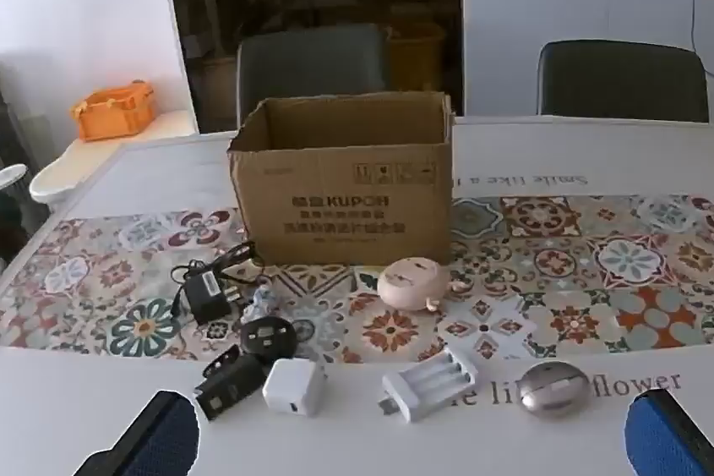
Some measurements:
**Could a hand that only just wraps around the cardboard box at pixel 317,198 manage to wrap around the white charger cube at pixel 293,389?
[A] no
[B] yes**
B

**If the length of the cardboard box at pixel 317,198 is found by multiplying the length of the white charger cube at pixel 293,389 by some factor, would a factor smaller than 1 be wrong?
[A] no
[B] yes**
B

